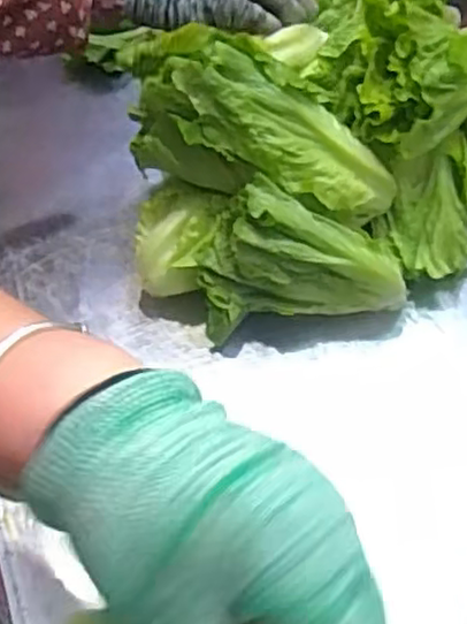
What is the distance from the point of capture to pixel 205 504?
201 millimetres

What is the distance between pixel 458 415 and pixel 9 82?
52.6 cm

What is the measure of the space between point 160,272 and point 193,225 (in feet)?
0.134

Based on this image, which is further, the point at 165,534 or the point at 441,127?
the point at 441,127

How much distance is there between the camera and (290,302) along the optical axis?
540mm

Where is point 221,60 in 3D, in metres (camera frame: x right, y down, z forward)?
(-0.008, -0.164, 0.499)

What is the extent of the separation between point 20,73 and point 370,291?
0.431 metres

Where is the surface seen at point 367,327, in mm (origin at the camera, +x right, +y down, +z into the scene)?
(98, 11, 560)

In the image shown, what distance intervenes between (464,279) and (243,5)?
26.2 cm

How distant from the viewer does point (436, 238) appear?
551mm

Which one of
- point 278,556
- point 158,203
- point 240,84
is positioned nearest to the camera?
point 278,556

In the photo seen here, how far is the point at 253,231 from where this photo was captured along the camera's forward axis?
509 millimetres

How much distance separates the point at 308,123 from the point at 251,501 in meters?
0.374

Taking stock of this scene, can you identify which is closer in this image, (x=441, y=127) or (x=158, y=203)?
(x=441, y=127)

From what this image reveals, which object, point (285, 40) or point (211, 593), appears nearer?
point (211, 593)

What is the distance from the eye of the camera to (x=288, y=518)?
0.200 m

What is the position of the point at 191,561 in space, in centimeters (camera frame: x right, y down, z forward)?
(-1.0, 6.2, 19.8)

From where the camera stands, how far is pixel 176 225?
546 millimetres

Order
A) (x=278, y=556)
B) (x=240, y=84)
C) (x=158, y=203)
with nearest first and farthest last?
(x=278, y=556), (x=240, y=84), (x=158, y=203)

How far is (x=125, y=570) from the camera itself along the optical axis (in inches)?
8.17

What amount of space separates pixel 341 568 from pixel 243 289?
1.130 ft

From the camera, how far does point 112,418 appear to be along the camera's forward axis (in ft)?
0.744

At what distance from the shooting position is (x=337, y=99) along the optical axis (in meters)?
0.547
